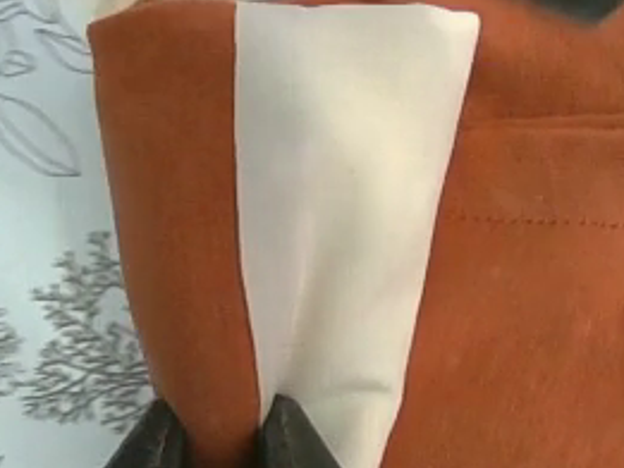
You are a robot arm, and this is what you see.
Point (20, 239) is how far from the camera? -> 16.2 cm
Could you estimate how far point (156, 278) is from the camera? -> 13.1 cm
Estimate how far from the lens point (118, 290) is. -> 16.2 cm
Distance of point (127, 213) relative to point (156, 278)? -> 1.0 cm
From this vantage point, how far off is point (142, 13)? -> 12.9 cm
What's the range from the camera to point (127, 213)? -> 13.4 cm
For this image, determine the depth of point (618, 340). -> 14.4 cm
From the camera's point of view, is point (240, 99) more than 8.5 cm away? Reply YES or NO. -> YES
